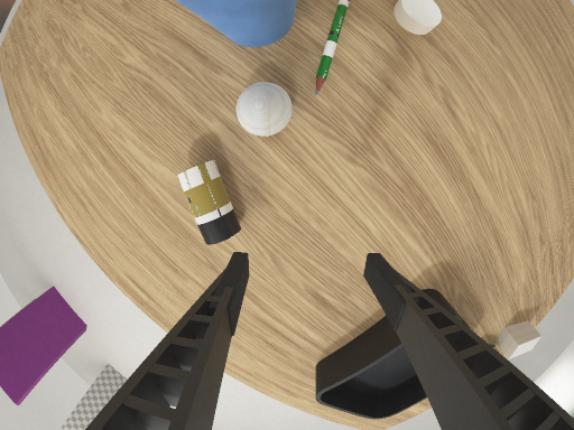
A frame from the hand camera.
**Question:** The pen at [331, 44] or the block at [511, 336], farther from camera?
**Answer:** Farther: the block

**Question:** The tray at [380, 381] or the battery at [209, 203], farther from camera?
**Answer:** Farther: the tray

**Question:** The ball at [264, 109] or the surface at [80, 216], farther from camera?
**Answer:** Farther: the surface at [80, 216]

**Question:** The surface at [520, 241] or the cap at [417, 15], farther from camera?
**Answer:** Farther: the surface at [520, 241]

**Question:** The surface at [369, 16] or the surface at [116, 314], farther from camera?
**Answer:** Farther: the surface at [116, 314]

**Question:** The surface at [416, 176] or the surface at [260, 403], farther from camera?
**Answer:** Farther: the surface at [260, 403]

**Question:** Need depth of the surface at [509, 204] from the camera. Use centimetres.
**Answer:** Roughly 16.9 cm.

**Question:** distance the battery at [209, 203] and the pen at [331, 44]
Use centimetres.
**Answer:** Around 15.5 cm, point to point.

